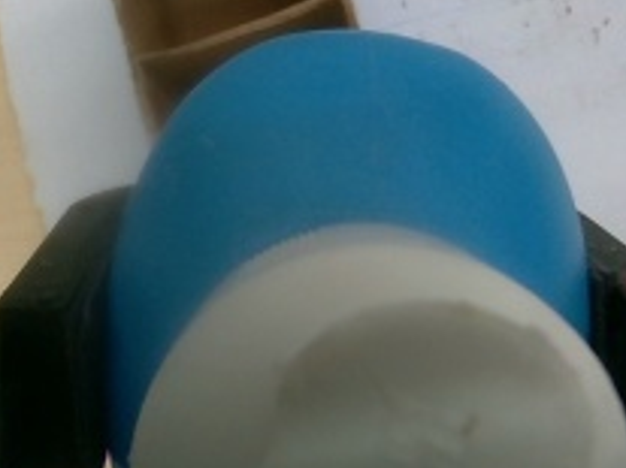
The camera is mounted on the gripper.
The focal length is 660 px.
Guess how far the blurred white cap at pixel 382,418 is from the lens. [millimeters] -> 54
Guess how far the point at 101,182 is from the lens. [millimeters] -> 455
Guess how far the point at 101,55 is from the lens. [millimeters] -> 443
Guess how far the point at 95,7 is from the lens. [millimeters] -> 439
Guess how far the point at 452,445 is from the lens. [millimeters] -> 55
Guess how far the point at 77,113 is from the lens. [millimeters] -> 449
